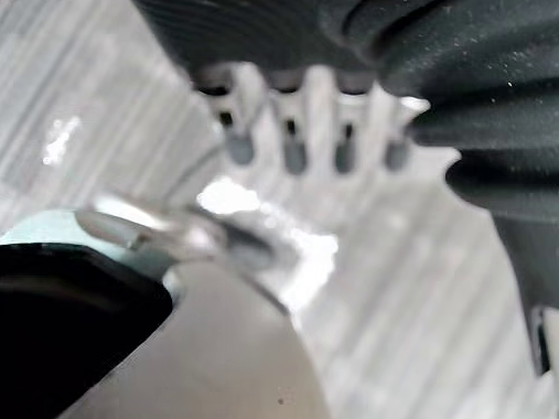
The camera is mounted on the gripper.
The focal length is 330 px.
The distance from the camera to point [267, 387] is 136 mm.
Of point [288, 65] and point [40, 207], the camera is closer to point [288, 65].
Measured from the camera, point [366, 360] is 585 mm away.
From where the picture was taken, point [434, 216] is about 595 mm away.
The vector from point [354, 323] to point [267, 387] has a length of 488 mm.
